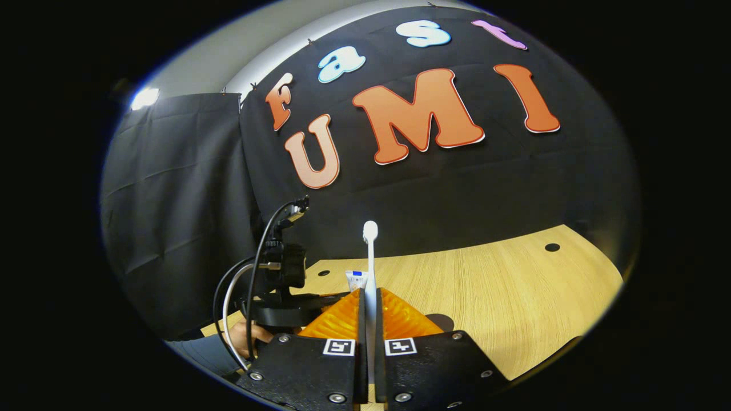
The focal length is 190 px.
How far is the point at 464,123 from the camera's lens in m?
0.43

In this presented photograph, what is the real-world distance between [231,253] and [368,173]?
913mm

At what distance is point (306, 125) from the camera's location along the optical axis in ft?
2.23

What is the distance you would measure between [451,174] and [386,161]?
0.22 meters

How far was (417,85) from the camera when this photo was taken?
1.420 ft

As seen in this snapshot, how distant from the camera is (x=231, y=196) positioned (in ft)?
2.63

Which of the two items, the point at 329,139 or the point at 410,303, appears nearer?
the point at 410,303

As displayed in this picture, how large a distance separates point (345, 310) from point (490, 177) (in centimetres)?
55.9

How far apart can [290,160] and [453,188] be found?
71.7cm

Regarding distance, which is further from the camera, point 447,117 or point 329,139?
point 329,139

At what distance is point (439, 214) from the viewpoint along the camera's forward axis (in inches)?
22.86

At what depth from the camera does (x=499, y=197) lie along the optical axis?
0.47 metres

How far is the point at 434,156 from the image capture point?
20.33 inches

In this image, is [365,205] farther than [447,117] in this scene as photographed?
Yes

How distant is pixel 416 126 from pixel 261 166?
804 mm

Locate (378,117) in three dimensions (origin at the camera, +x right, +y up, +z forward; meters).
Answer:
(0.037, 0.350, 0.538)

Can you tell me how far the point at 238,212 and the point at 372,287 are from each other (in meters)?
0.99

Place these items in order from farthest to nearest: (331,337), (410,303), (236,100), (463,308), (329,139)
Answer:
(236,100)
(329,139)
(410,303)
(463,308)
(331,337)

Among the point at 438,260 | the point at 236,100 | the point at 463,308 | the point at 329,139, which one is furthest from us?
the point at 236,100

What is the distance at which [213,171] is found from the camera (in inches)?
28.39

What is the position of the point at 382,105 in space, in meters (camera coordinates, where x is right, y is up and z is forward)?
(0.050, 0.394, 0.511)

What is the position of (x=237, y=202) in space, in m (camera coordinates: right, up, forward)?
(-0.713, 0.046, 0.821)

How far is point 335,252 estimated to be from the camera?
2.841 feet
